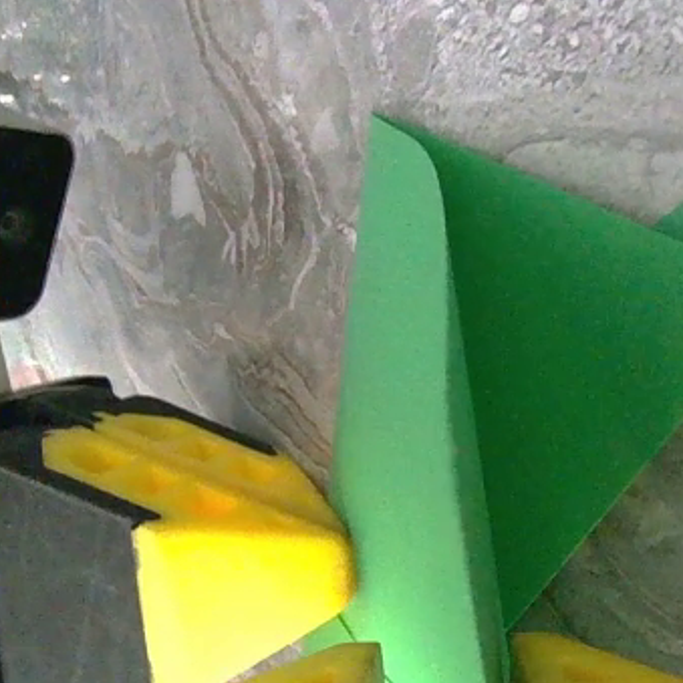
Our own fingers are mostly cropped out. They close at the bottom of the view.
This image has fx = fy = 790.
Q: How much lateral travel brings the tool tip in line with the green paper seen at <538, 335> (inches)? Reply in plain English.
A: 0.5 inches right, approximately.
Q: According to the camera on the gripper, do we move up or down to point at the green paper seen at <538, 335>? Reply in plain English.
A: Up, as the camera sees it.
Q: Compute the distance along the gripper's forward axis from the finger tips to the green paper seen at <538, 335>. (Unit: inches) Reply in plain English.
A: Still 1.2 inches.
